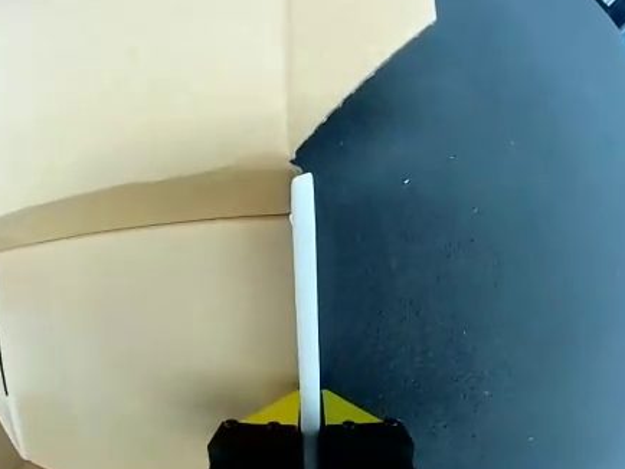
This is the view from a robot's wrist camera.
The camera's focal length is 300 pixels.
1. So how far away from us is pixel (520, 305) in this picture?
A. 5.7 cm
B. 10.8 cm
B
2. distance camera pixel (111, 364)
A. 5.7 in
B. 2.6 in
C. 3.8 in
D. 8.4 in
C
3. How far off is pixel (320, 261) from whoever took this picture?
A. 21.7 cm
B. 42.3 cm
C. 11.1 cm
C
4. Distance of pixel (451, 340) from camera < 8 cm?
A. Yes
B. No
B
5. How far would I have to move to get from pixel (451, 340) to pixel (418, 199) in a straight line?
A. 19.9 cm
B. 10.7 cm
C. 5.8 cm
C
